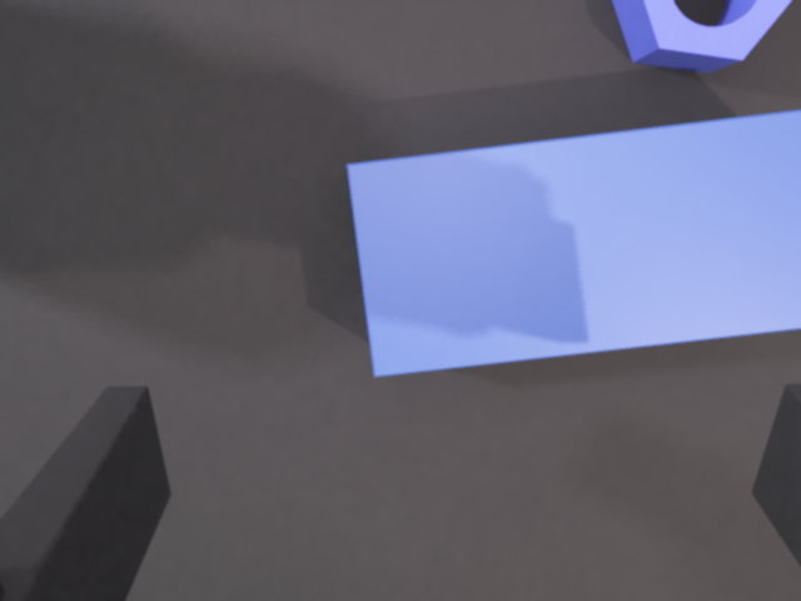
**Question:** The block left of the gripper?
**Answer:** no

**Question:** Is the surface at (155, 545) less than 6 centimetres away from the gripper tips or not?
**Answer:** no

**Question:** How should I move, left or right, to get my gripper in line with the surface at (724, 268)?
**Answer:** right

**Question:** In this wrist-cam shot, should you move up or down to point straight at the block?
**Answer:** up

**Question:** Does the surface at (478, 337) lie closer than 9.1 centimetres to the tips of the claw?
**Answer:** yes

